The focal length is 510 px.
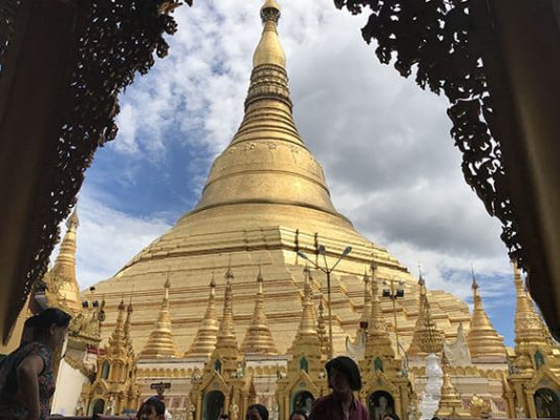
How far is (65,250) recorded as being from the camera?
2344cm

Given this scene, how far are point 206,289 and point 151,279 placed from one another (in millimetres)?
3568

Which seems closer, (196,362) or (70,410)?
(70,410)

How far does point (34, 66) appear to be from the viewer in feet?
12.7

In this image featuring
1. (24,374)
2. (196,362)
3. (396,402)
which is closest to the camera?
(24,374)

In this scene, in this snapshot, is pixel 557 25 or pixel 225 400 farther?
pixel 225 400

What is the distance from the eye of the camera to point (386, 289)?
25.7 metres

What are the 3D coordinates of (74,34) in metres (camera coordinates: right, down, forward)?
(-1.65, -1.41, 4.08)

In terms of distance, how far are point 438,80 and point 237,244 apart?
24762 mm

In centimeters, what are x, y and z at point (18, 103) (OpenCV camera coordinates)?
(-193, -79, 376)

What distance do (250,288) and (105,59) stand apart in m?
21.0

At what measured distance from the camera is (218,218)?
30949 mm

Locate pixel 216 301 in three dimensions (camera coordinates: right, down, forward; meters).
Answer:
(-3.01, 4.38, 24.32)

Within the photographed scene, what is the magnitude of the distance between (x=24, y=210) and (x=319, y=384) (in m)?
13.5

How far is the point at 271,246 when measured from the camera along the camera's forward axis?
27.6m

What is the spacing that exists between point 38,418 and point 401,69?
323cm

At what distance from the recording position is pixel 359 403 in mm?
2776

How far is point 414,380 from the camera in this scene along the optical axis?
56.5 ft

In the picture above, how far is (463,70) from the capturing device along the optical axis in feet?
11.4

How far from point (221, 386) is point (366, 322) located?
5.47 metres

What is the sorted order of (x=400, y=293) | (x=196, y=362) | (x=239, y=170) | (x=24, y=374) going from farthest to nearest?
1. (x=239, y=170)
2. (x=400, y=293)
3. (x=196, y=362)
4. (x=24, y=374)

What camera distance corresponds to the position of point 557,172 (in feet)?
9.39
